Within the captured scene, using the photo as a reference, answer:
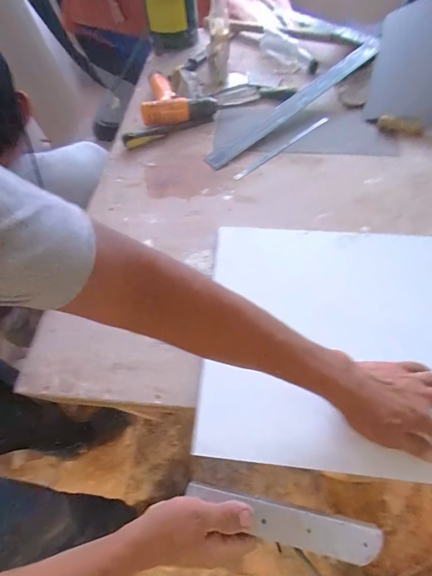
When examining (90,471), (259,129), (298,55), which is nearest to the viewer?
(259,129)

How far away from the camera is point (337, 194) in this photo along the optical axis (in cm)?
59.5

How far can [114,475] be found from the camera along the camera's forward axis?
104.9 centimetres

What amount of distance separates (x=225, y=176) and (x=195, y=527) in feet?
1.990

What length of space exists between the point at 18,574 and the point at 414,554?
1.157m

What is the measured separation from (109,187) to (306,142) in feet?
1.572

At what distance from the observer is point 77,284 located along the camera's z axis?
205mm

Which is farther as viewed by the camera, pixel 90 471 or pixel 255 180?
pixel 90 471

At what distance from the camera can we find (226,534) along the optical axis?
12.09 inches

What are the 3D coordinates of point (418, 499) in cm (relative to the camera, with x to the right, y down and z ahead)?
(70.1, 73.1, 98.2)

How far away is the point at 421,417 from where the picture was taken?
1.048 feet

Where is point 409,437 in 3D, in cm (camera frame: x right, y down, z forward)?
(22.1, 17.0, 32.4)

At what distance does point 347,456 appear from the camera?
338 millimetres

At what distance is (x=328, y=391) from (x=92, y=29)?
1750 mm

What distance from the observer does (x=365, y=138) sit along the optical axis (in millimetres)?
686

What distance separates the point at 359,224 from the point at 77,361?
58.7 centimetres

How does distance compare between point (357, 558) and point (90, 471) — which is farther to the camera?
point (90, 471)

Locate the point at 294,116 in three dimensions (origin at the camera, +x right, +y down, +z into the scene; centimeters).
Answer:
(19.3, -42.3, 69.8)

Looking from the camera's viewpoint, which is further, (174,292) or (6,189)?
(174,292)

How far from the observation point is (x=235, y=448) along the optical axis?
367 millimetres

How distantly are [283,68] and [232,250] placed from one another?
683 millimetres

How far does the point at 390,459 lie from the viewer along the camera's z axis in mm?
334

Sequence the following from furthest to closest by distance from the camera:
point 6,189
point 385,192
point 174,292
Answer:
point 385,192 → point 174,292 → point 6,189
